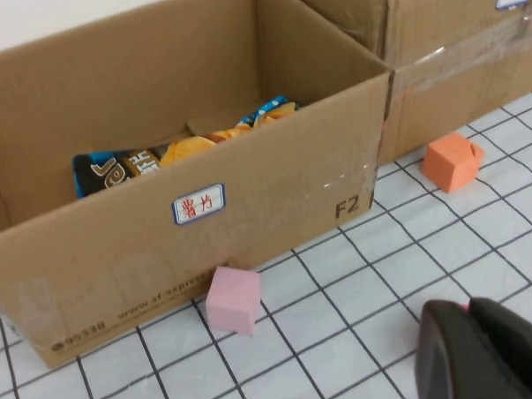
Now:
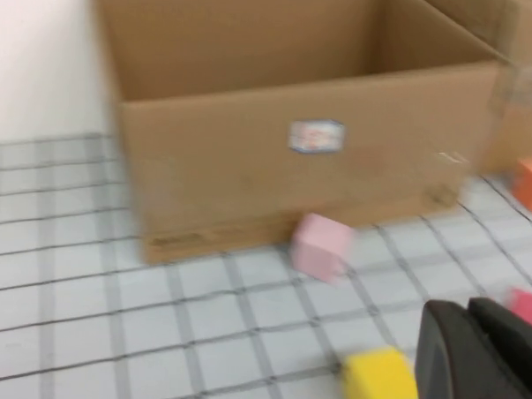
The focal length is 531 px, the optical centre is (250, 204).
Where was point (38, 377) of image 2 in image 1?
out of view
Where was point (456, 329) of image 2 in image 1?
on the gripper
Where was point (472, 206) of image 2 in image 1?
[388, 201]
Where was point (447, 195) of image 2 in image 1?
[361, 201]
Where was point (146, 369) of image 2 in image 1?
out of view
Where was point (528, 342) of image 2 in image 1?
on the gripper
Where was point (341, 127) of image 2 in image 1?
[220, 186]
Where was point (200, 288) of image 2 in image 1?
[118, 378]
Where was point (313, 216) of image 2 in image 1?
[220, 271]
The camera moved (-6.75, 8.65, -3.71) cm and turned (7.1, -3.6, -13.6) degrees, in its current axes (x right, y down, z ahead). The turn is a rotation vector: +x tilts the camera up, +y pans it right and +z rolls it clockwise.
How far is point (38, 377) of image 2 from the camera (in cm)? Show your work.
Same point in image 1: out of view, so can't triangulate
Estimated depth ≈ 35.8 cm
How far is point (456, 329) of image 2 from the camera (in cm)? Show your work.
Same point in image 1: it moves with the camera, so can't triangulate
Estimated depth ≈ 9.6 cm
